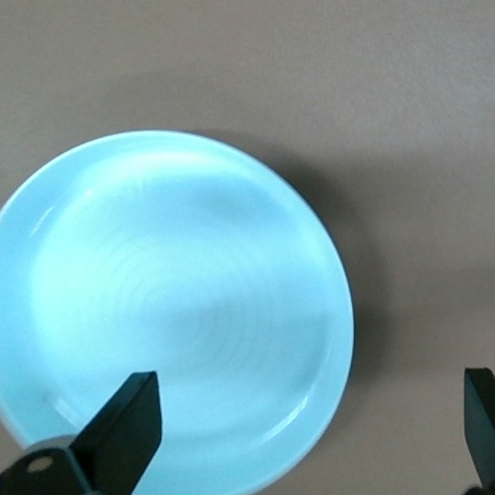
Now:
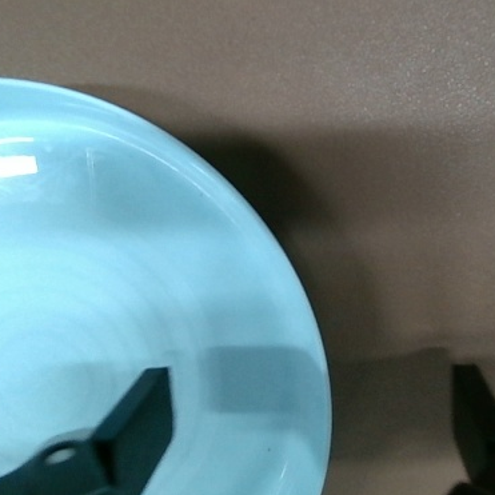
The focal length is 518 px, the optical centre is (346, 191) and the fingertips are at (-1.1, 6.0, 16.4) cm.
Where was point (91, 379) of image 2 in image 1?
[204, 318]
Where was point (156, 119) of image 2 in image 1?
[243, 149]
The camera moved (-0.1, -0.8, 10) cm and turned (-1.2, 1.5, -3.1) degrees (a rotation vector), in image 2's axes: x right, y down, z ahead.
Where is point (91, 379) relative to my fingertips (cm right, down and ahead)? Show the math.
In image 1: (204, 318)
Lens distortion: small
Corrected for the turn = (204, 318) rotated by (1.2, -1.5, 3.1) degrees = (184, 299)
Disparity in x = 184 - 91 = 93 px
Pixels from centre = 184 - 346 = -162 px
Depth = (focal length * move right - pixels from centre * move ahead) / disparity = (518 * (-0.1) - (-162) * 10) / 93 = (-51.8 - (-1620)) / 93 = 1568.2 / 93 = 16.9 cm
Right of the camera = (x - centre x) * depth / focal length = (91 - 346) * 16.9 / 518 = -8.3 cm
Down from the camera = (y - centre y) * depth / focal length = (379 - 191) * 16.9 / 518 = 6.1 cm
From the fingertips = (right, down, depth) - fingertips = (-8.3, 6.1, 16.9) - (-1.1, 6.0, 16.4) = (-7.2, 0.1, 0.5) cm
Between the fingers? no
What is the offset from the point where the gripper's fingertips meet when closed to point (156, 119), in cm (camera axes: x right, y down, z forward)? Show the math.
In image 1: (243, 149)
Lens distortion: small
Corrected for the turn = (243, 149) rotated by (1.2, -1.5, 3.1) degrees = (231, 132)
Disparity in x = 231 - 156 = 75 px
Pixels from centre = 231 - 346 = -115 px
Depth = (focal length * move right - pixels from centre * move ahead) / disparity = (518 * (-0.1) - (-115) * 10) / 75 = (-51.8 - (-1150)) / 75 = 1098.2 / 75 = 14.6 cm
Right of the camera = (x - centre x) * depth / focal length = (156 - 346) * 14.6 / 518 = -5.4 cm
Down from the camera = (y - centre y) * depth / focal length = (119 - 191) * 14.6 / 518 = -2.0 cm
From the fingertips = (right, down, depth) - fingertips = (-5.4, -2.0, 14.6) - (-1.1, 6.0, 16.4) = (-4.3, -8.0, -1.8) cm
Between the fingers? no
